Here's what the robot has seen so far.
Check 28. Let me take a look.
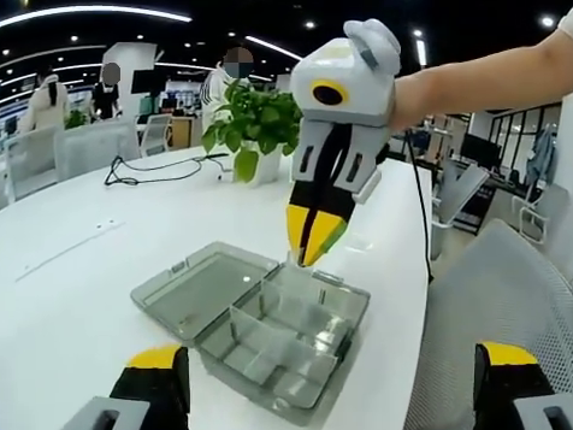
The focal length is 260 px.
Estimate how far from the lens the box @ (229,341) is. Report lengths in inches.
about 9.1 inches
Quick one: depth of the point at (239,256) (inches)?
about 13.6 inches
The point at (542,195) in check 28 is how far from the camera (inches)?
about 60.1 inches
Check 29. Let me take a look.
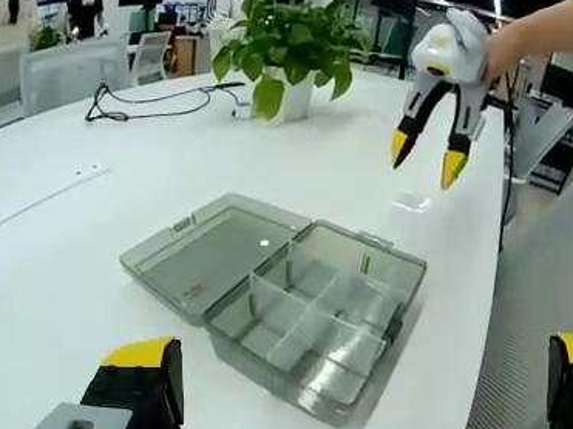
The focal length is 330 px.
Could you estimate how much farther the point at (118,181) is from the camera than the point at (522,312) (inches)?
about 8.2 inches
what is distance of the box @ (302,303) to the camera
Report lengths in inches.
about 8.7 inches
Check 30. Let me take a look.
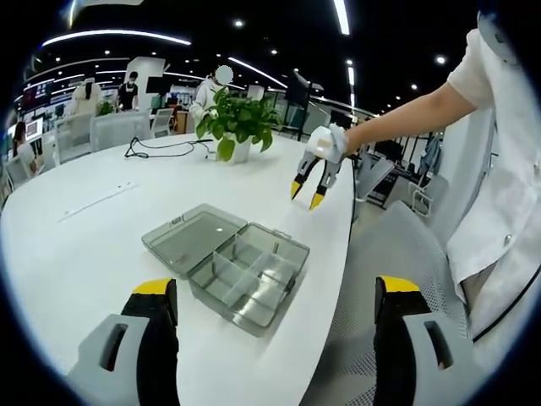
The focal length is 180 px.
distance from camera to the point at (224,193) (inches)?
about 18.9 inches
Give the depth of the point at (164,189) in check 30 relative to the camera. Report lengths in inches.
about 16.5 inches
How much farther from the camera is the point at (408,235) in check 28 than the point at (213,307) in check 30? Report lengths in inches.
13.2 inches
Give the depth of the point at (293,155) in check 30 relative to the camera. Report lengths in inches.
about 44.0 inches
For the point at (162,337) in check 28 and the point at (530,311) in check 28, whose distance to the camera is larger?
the point at (162,337) in check 28
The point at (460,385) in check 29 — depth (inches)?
about 8.0 inches
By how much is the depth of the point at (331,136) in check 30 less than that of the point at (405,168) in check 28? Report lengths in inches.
43.7 inches
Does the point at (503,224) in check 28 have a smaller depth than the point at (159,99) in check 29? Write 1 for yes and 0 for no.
1
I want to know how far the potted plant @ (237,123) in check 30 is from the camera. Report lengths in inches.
about 24.4 inches
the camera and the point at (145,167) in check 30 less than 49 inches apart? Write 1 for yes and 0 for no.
1
